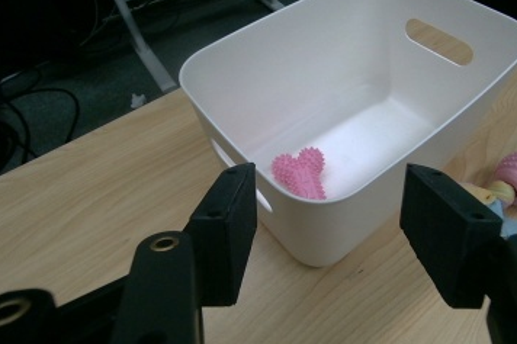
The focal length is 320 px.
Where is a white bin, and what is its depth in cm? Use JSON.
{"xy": [318, 79], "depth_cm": 38.0}
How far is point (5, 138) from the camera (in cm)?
127.2
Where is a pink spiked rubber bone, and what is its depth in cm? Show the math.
Location: (298, 170)
Opposite edges: (275, 176), (320, 173)
Span in the image = sqrt((320 - 275)^2 + (176 - 173)^2) = 45 px
True span: about 4.8 cm
Depth = focal length * true span / span in the image = 320 * 4.8 / 45 = 34.1 cm
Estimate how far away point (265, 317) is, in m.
0.279
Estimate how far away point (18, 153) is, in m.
1.253
